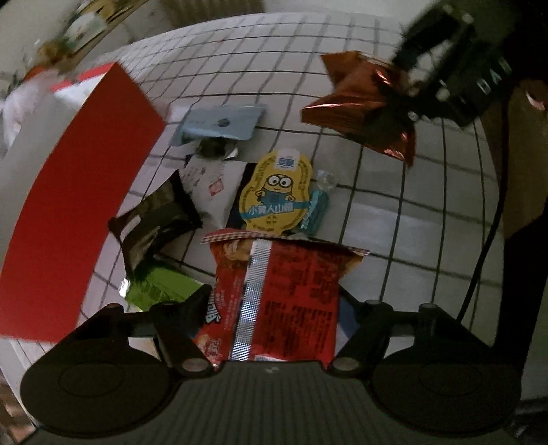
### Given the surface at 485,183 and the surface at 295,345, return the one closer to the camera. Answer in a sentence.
The surface at 295,345 is in front.

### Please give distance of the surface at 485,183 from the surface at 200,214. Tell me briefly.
approx 24.3 centimeters

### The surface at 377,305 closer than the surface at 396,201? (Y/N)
Y

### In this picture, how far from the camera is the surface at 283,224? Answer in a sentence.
The depth is 17.9 centimeters.

